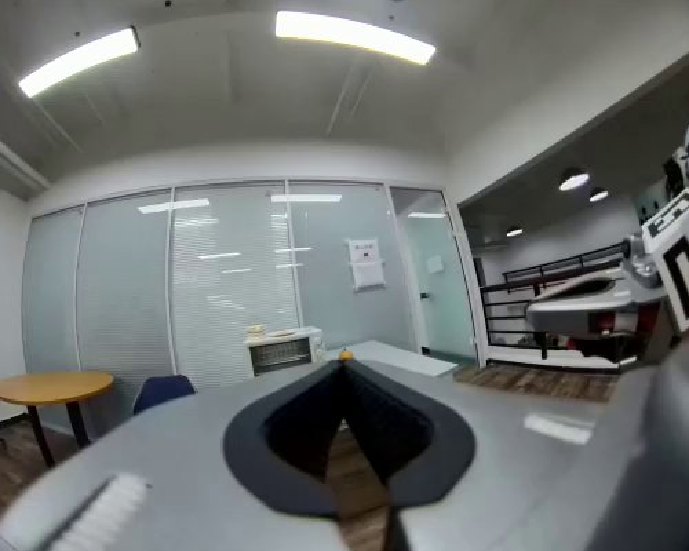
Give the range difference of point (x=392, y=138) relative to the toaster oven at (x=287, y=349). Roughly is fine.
1.3 metres

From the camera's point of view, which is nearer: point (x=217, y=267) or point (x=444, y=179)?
Point (x=217, y=267)

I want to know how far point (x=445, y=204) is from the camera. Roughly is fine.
2.5 metres

